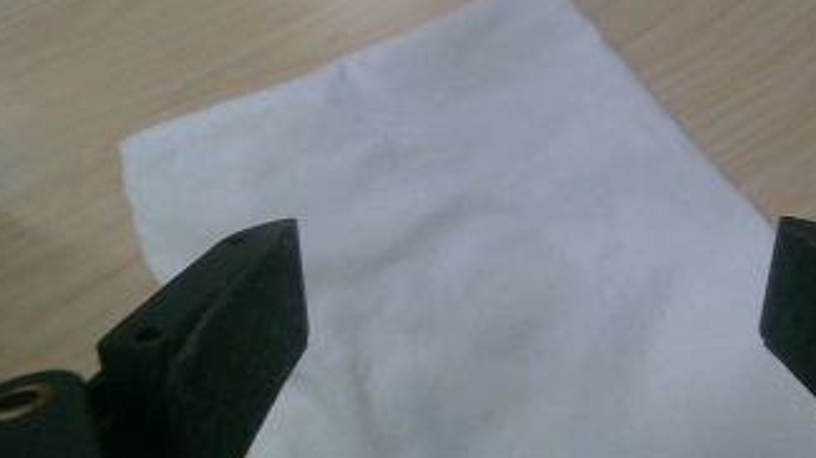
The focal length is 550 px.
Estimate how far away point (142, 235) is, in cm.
16.5
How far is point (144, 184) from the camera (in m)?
0.169
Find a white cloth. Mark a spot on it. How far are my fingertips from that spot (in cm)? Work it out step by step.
Where the fingertips would meet: pixel (525, 245), depth ≈ 11.4 cm
White cloth: pixel (540, 371), depth ≈ 15.5 cm
Ahead = object depth - fingertip depth = 15.5 - 11.4 = 4.1 cm
Right of the fingertips ≈ 0.8 cm
Down from the fingertips ≈ 3.8 cm
Total distance = sqrt(ahead^2 + right^2 + down^2) = sqrt(4.1^2 + 0.8^2 + 3.8^2) = 5.6 cm
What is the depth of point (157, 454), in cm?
6.2
